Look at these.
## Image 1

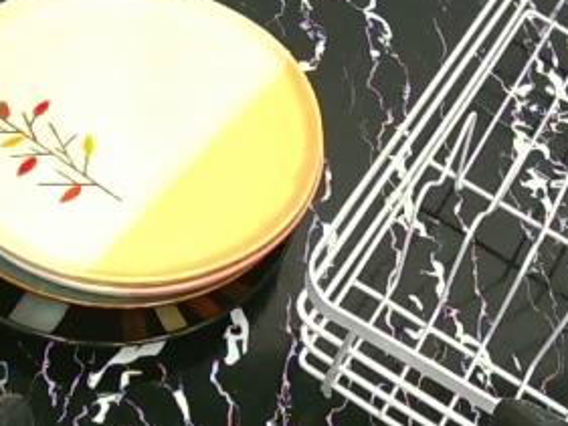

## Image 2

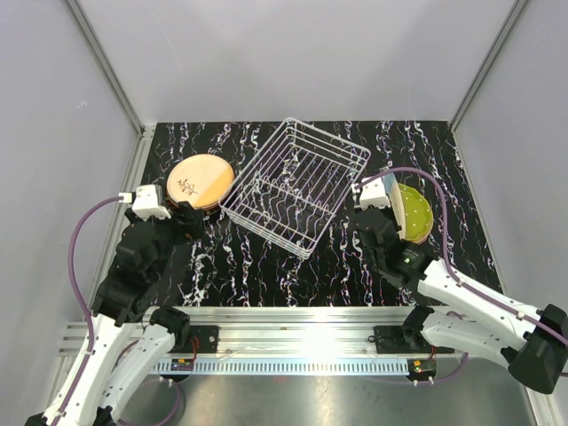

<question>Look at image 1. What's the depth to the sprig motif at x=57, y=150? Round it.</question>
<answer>41 cm</answer>
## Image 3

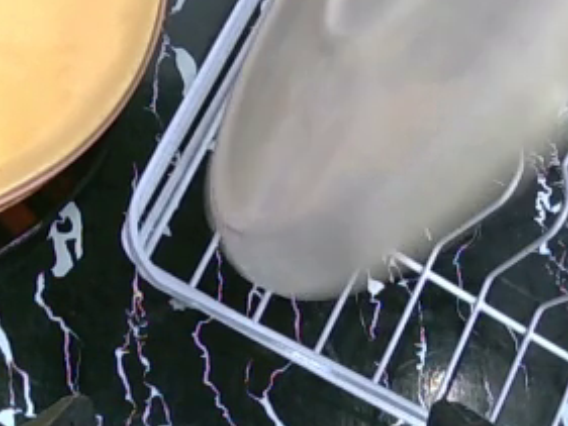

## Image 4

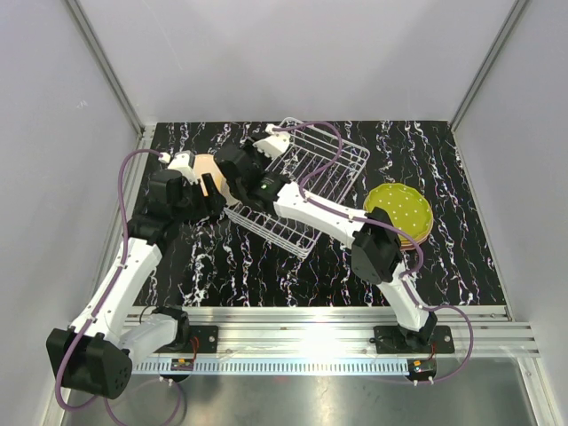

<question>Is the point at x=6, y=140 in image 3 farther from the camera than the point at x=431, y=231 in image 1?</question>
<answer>nope</answer>
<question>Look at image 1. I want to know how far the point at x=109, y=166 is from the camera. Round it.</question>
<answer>41 cm</answer>
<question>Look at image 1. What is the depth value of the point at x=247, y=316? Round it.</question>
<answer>44 cm</answer>
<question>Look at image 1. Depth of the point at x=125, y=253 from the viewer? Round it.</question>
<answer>38 cm</answer>
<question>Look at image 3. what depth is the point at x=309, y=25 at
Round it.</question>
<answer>23 cm</answer>
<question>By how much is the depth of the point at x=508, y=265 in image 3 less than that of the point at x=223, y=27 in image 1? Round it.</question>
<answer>8 cm</answer>
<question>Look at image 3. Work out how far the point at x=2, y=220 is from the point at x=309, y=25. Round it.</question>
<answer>14 cm</answer>
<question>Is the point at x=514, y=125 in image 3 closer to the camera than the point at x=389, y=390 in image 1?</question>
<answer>yep</answer>
